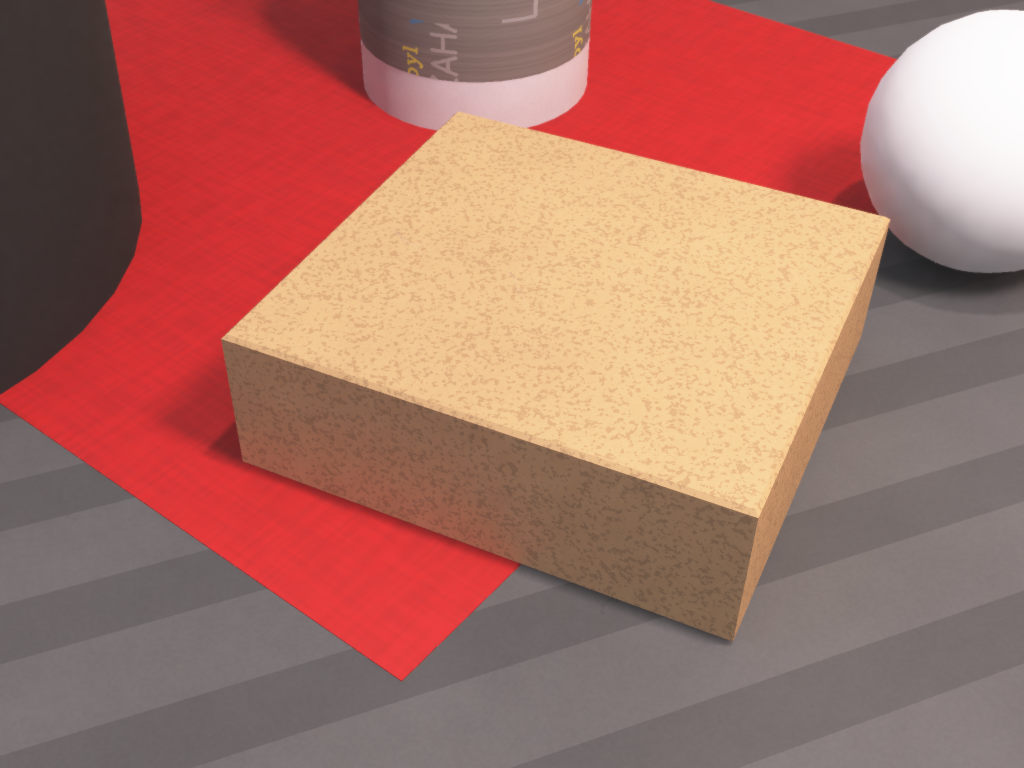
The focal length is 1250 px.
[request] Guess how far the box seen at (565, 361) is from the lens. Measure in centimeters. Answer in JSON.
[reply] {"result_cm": 21.4}
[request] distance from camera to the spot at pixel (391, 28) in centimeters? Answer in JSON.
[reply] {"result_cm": 32.3}
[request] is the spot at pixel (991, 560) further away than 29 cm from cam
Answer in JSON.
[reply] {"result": false}
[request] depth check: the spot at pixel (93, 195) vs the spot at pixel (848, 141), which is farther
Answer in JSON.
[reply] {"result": "spot at pixel (848, 141)"}
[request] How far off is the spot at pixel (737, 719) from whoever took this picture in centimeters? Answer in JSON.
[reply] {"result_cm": 19.8}
